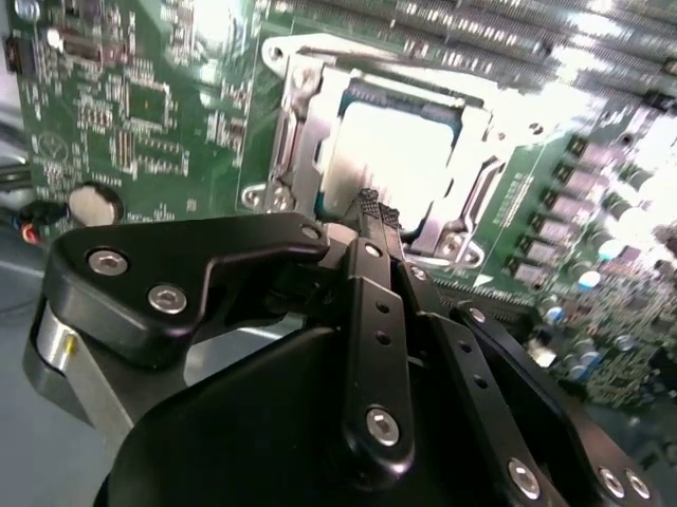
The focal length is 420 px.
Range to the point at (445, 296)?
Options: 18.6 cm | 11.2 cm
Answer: 18.6 cm
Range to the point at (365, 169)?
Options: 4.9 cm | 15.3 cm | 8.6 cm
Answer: 15.3 cm
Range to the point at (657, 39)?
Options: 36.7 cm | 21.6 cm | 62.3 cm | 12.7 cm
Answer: 12.7 cm
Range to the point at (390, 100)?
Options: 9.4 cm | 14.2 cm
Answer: 14.2 cm
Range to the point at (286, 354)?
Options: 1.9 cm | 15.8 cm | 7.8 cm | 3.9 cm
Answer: 7.8 cm
